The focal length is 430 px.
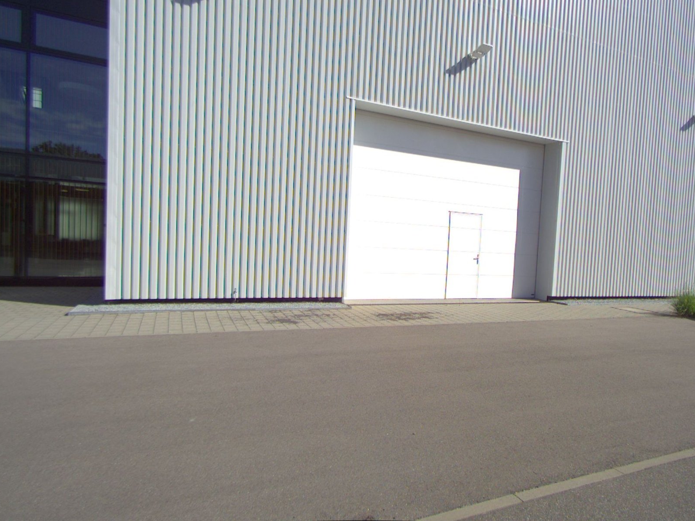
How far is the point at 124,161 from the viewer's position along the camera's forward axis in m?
7.87

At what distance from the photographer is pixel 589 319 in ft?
30.0

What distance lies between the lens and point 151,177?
26.5ft

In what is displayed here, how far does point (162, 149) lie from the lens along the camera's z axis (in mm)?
8016

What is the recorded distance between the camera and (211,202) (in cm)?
852

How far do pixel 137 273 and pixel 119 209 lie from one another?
116 cm

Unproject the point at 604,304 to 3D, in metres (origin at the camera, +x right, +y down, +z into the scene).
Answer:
(7.00, 1.15, 11.32)

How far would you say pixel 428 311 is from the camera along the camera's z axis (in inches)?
353

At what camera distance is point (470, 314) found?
8865 mm

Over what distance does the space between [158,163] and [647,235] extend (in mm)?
14388

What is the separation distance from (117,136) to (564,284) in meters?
11.7

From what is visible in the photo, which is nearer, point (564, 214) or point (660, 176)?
point (564, 214)

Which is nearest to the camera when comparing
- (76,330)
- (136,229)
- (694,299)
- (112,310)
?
(76,330)

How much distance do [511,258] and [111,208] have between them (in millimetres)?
10042

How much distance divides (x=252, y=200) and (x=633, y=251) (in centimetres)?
1201

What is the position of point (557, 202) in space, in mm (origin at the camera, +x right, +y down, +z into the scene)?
(6001, -1595, 11938)

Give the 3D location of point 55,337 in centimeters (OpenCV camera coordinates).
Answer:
(-373, 95, 565)

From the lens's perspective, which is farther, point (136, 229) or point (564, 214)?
point (564, 214)

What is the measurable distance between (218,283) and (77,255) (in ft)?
15.9

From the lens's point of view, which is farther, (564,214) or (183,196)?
(564,214)

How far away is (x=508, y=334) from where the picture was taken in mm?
7227

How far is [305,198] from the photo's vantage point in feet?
30.1

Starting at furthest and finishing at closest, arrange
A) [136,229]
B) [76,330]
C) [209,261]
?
[209,261] → [136,229] → [76,330]
